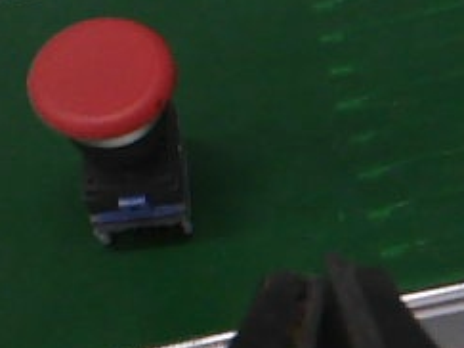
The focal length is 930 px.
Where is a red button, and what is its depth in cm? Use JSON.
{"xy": [102, 79], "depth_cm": 25.2}
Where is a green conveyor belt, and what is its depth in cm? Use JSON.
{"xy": [428, 104], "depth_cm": 32.8}
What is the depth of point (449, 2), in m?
0.350
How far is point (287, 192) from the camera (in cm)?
31.1
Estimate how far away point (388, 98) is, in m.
0.330
